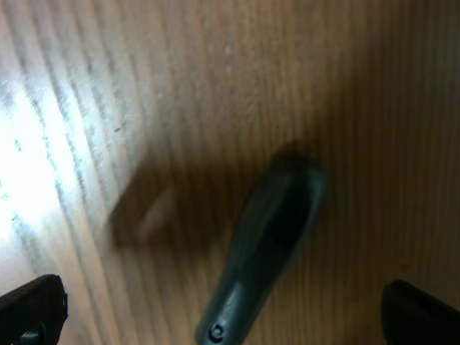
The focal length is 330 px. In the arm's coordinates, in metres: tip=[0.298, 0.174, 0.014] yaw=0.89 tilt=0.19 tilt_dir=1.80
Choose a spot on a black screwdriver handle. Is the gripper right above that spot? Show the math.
Black screwdriver handle: pixel (286, 200)
Spot straight below the gripper: (213, 249)
Offset right in the picture ≈ 0.020 m
Offset up in the picture ≈ 0.026 m
Picture right, in the arm's axes = (cos(yaw), sin(yaw)) = (cos(0.89), sin(0.89)) = (0.629, 0.777)
Picture up, in the arm's axes = (-sin(yaw), cos(yaw)) = (-0.777, 0.629)
Move = offset right * picture right + offset up * picture up = 0.020 * (0.629, 0.777) + 0.026 * (-0.777, 0.629) = (-0.008, 0.032) m
Target = tip + move = (0.298, 0.174) + (-0.008, 0.032) = (0.290, 0.206) m
Distance to move = sqrt((-0.008)^2 + 0.032^2) = 0.033 m
Lined up (within 0.02 m)? 0.033 >= 0.02, so no
